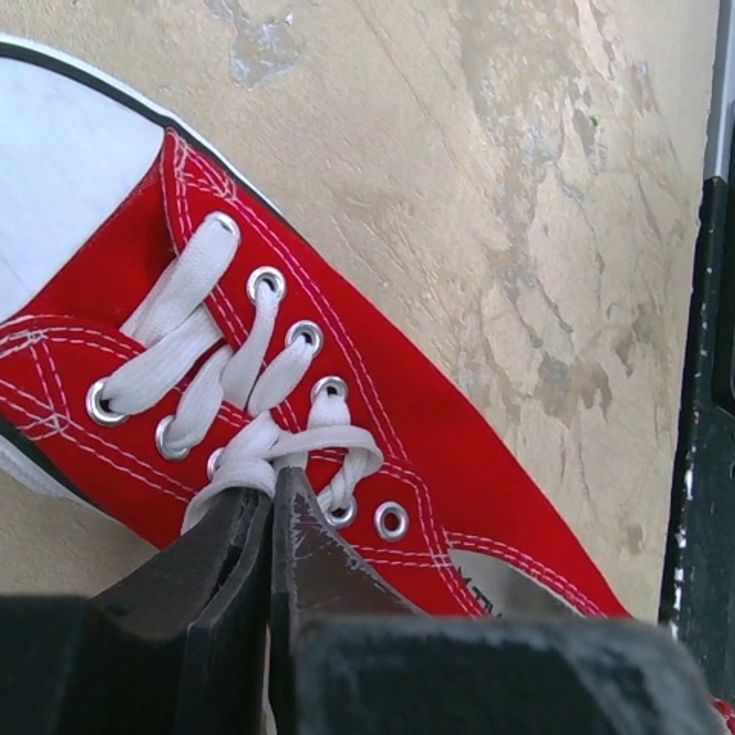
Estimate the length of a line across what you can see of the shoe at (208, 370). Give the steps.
Physical size ≈ 7.9 cm
Endpoints: (80, 500), (320, 259)
Size in pixels = sqrt((320 - 80)^2 + (500 - 259)^2) = 340 px
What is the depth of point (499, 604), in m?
0.173
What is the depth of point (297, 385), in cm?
15.5
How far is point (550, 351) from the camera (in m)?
0.265
